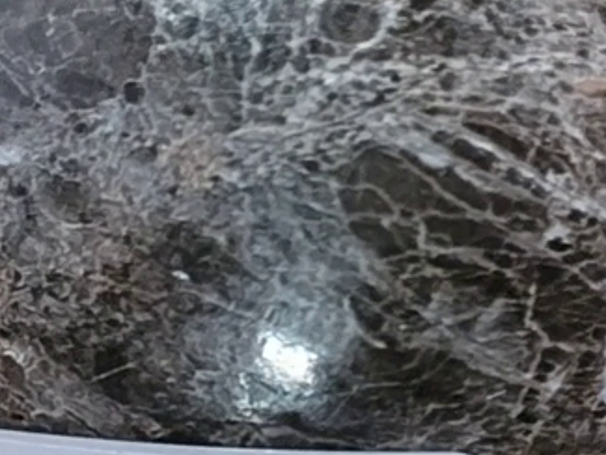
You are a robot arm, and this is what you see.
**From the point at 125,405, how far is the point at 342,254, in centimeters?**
about 4.6 cm

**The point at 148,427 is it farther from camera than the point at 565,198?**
yes

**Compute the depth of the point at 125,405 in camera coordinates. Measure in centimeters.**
about 10.2 cm

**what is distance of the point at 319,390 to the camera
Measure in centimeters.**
about 9.2 cm

